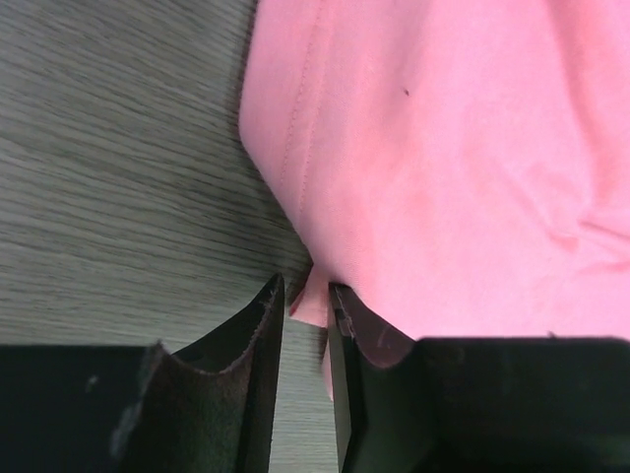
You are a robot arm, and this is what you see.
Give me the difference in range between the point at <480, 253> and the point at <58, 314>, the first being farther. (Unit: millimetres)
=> Roughly 58 millimeters.
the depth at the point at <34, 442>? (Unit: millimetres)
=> I'd say 29 millimeters.
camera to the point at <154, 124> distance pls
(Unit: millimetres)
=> The camera is 114 millimeters from the point at <154, 124>.
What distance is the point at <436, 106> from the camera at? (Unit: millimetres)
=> 145 millimeters, roughly.
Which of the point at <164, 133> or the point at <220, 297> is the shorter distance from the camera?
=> The point at <164, 133>, I think.
